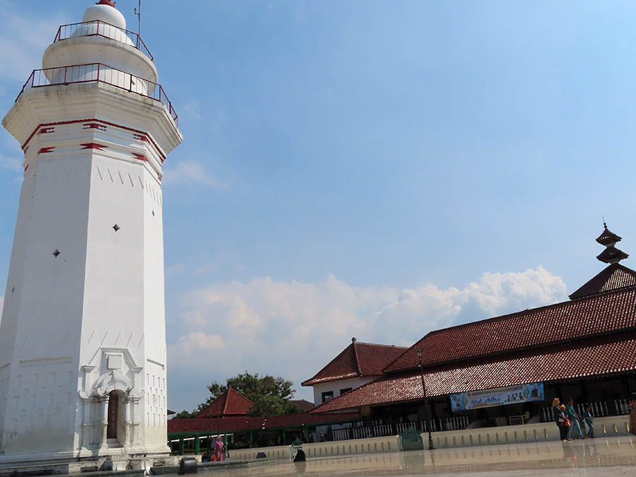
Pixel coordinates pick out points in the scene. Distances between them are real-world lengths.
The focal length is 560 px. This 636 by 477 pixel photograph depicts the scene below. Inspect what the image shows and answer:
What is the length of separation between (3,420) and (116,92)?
27.1 feet

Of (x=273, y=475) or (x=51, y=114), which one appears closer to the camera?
(x=273, y=475)

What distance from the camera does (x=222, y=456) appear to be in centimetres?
1839

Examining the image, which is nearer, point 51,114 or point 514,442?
point 51,114

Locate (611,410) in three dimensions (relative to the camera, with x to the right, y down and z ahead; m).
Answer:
(10.04, 5.90, 18.69)

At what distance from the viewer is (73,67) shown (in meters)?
15.4

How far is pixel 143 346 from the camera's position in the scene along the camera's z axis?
530 inches

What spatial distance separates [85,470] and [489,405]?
14.2 meters

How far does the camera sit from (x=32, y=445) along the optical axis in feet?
40.0

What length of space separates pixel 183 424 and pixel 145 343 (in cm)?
1610

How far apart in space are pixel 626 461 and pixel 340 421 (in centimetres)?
2526

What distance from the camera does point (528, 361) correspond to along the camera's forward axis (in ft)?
72.5

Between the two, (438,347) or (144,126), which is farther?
(438,347)

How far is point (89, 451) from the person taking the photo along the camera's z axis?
12.2 meters

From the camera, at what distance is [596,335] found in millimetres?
21464

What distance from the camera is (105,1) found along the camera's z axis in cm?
1711

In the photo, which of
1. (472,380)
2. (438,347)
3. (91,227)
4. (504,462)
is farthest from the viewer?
(438,347)

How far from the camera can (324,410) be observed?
2589 centimetres

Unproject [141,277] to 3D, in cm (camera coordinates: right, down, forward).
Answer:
(-441, 98, 1404)

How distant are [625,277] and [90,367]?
92.2 feet

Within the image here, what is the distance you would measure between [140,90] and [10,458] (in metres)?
9.96

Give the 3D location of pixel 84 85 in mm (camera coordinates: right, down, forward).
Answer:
(-5887, -3851, 14181)

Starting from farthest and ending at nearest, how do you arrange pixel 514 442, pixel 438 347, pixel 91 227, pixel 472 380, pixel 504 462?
pixel 438 347 > pixel 472 380 > pixel 514 442 > pixel 91 227 > pixel 504 462
